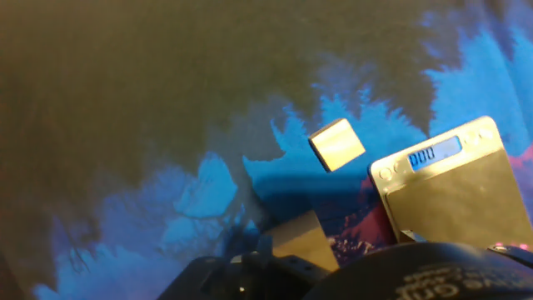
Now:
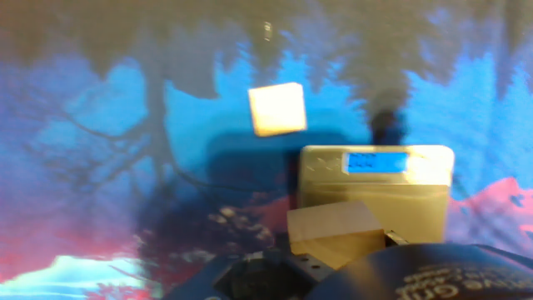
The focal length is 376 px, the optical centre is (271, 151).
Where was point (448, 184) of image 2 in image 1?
[502, 146]
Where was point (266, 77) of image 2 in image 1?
[315, 123]
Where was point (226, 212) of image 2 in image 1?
[328, 241]
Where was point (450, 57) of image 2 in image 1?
[454, 45]
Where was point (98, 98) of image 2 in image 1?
[197, 191]
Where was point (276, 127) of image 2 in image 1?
[341, 158]
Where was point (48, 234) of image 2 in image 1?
out of view
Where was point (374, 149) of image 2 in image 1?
[428, 143]
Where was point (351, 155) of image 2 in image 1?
[410, 155]
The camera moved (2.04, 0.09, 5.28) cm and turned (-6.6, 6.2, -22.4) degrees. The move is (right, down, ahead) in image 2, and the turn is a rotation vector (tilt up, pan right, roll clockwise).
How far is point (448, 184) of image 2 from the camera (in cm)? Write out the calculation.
In image 1: (502, 146)
Lens distortion: small
Corrected for the turn = (502, 146) rotated by (6.6, -6.2, 22.4) degrees = (443, 181)
Shift in x = 443 - 448 = -5 px, too small to triangulate
Estimated depth ≈ 26.5 cm
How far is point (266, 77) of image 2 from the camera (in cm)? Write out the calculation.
In image 1: (315, 123)
Lens distortion: small
Corrected for the turn = (315, 123) rotated by (6.6, -6.2, 22.4) degrees = (291, 92)
Shift in x = 291 - 266 = 25 px
Pixels from centre = 291 - 271 = 20 px
Depth = (focal length × move right - pixels from centre × move ahead) / shift = (376 × 2.04 - 20 × 5.28) / 25 = (767.04 - 105.6) / 25 = 661.44 / 25 = 26.5 cm
